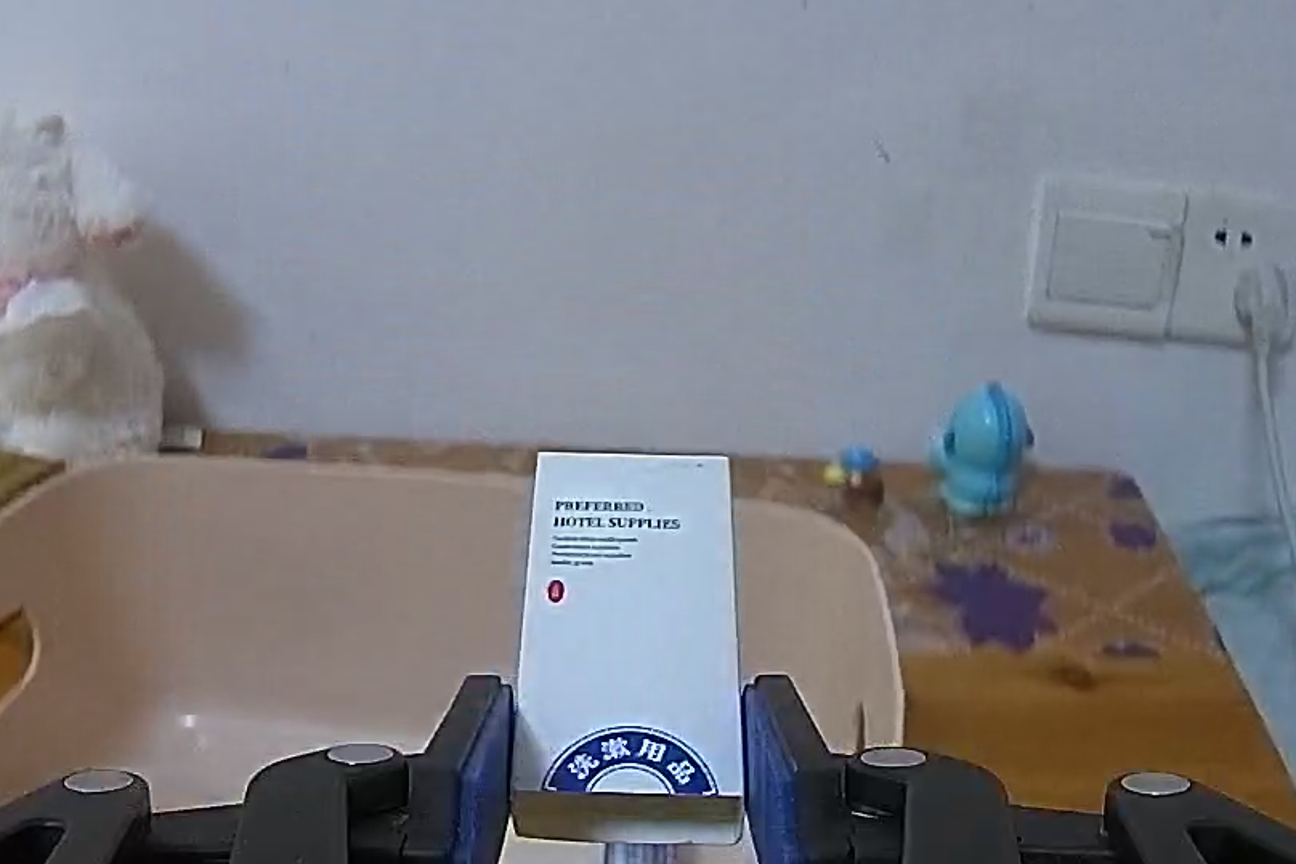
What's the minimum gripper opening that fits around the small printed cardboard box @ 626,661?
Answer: 2.7 centimetres.
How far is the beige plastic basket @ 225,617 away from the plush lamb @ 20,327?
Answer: 24.3 centimetres.
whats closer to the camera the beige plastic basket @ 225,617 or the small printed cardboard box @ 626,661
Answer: The small printed cardboard box.
